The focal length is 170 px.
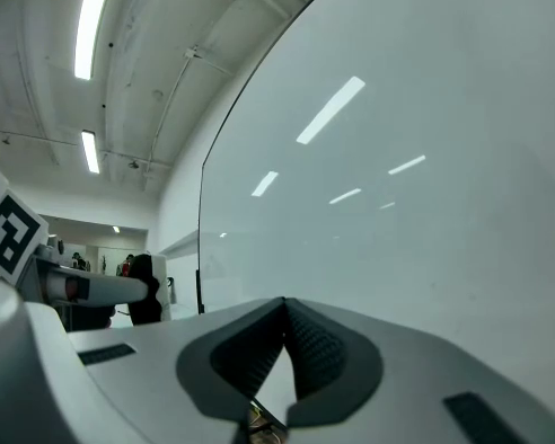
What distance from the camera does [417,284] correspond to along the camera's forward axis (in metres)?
0.097

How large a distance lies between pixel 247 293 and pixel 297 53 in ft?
1.566

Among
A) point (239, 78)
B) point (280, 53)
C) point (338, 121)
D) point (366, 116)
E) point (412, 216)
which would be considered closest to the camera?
point (412, 216)

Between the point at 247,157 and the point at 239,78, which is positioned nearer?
the point at 247,157

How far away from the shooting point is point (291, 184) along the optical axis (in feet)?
0.744

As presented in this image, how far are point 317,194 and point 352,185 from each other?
0.149 ft

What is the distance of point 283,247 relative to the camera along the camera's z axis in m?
0.233

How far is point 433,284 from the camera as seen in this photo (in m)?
0.088

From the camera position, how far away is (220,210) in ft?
1.676

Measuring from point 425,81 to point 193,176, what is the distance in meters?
1.799

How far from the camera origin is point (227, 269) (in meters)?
0.428

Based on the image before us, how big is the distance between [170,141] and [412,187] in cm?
301.7

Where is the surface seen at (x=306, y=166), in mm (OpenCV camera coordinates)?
(36, -70, 204)

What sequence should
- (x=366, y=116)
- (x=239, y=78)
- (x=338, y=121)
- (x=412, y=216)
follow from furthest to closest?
(x=239, y=78)
(x=338, y=121)
(x=366, y=116)
(x=412, y=216)

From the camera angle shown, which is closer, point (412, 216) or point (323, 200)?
point (412, 216)

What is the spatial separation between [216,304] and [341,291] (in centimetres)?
49.8

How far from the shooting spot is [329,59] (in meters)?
0.171

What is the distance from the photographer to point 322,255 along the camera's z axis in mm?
176

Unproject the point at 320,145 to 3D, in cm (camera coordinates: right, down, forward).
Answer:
(5.1, -8.9, 18.4)

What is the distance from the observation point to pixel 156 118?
2023 mm

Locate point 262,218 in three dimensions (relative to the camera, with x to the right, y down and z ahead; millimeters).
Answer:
(-26, -7, 288)

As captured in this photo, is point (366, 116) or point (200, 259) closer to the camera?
point (366, 116)

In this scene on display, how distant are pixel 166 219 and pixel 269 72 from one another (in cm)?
250.1
